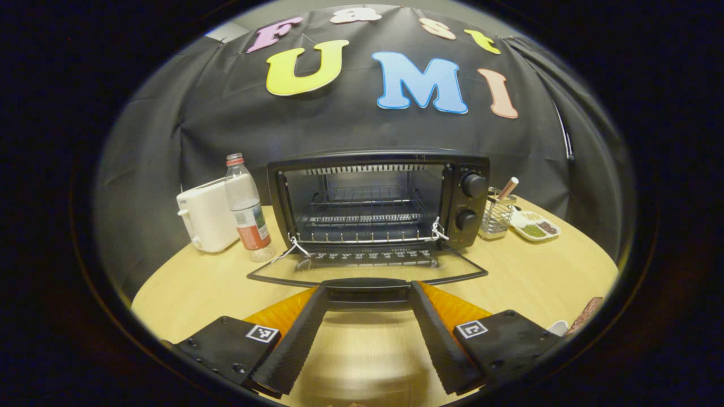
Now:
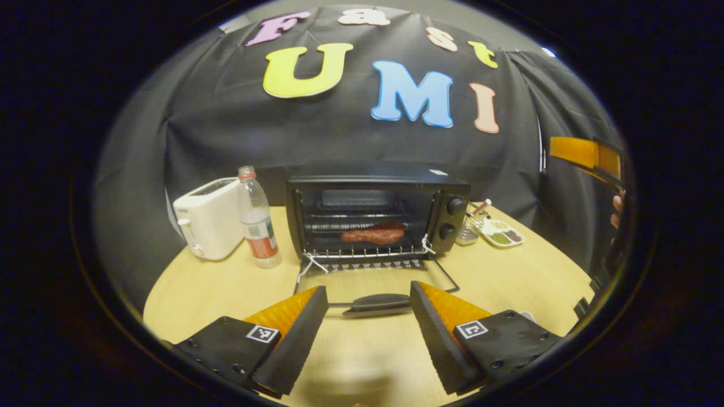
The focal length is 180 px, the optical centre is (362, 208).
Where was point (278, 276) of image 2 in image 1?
[267, 270]
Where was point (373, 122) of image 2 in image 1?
[381, 112]
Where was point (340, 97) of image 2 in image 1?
[343, 91]
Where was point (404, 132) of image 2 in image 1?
[416, 120]
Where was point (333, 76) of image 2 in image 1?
[333, 70]
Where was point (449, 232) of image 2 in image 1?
[468, 218]
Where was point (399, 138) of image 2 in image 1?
[411, 126]
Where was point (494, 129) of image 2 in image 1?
[513, 114]
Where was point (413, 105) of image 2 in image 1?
[422, 92]
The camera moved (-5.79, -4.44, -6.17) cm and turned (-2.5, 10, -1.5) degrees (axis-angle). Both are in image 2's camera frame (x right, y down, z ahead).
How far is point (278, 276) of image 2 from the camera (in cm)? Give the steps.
Same point in image 1: (267, 270)
Lens distortion: too large to triangulate
Depth by eye ~ 32.9 cm
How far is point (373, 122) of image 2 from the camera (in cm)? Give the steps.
Same point in image 1: (381, 112)
Lens distortion: too large to triangulate
Depth by eye ~ 57.5 cm
